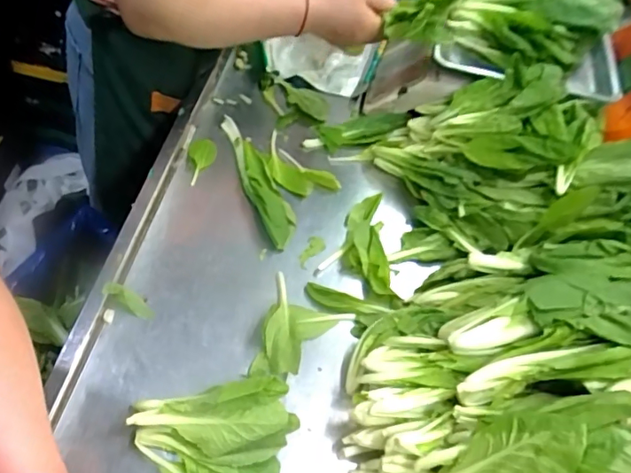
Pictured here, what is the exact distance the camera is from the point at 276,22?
2.324ft

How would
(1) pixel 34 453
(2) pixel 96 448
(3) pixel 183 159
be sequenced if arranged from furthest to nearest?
(3) pixel 183 159 → (2) pixel 96 448 → (1) pixel 34 453

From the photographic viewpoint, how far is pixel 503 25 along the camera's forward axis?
31.45 inches

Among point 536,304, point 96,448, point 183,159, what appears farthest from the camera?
point 183,159

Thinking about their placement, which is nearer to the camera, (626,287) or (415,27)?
(626,287)

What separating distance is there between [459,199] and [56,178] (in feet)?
4.145

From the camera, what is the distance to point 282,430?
19.46 inches

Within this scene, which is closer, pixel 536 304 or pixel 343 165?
pixel 536 304

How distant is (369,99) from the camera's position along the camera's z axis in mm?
876

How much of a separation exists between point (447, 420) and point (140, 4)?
561 mm

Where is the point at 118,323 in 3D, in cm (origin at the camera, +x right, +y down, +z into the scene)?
(-22.2, 9.8, 54.8)

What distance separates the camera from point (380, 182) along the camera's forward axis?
79.3cm

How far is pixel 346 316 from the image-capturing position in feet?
2.060

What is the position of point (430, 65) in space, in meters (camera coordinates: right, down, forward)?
(0.154, -0.239, 0.836)

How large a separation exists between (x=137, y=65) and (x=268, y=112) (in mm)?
210

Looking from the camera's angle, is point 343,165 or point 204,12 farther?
point 343,165

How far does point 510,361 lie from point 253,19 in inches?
19.60

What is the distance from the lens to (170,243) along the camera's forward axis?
64.4cm

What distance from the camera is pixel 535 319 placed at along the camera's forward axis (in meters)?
0.526

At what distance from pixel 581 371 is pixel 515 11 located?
553 millimetres

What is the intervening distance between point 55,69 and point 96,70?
28.41 inches

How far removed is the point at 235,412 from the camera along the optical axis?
0.480m

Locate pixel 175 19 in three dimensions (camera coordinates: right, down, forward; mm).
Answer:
(-171, -255, 634)
